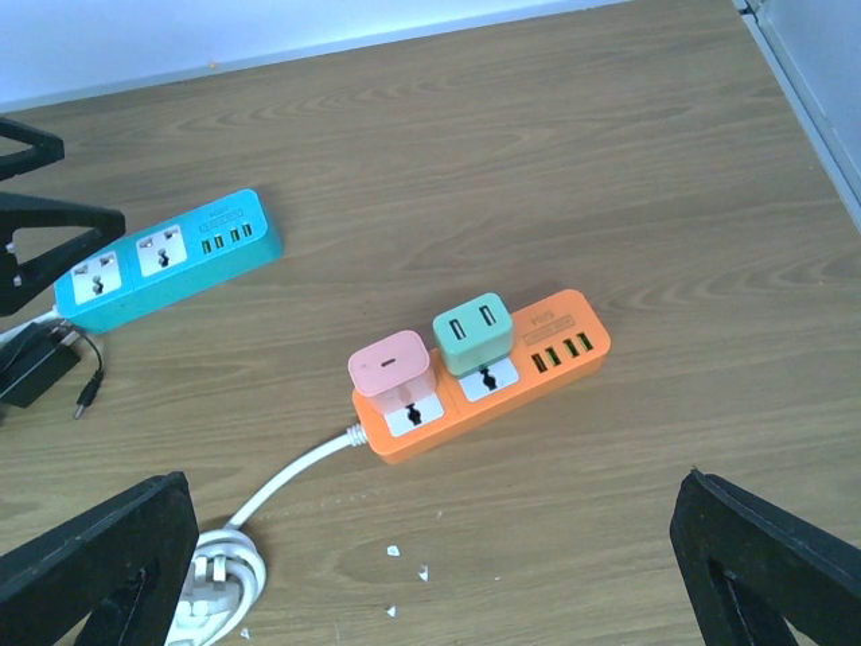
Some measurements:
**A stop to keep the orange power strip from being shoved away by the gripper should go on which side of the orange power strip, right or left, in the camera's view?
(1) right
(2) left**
1

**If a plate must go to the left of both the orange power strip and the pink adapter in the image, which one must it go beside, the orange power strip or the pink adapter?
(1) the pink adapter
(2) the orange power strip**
1

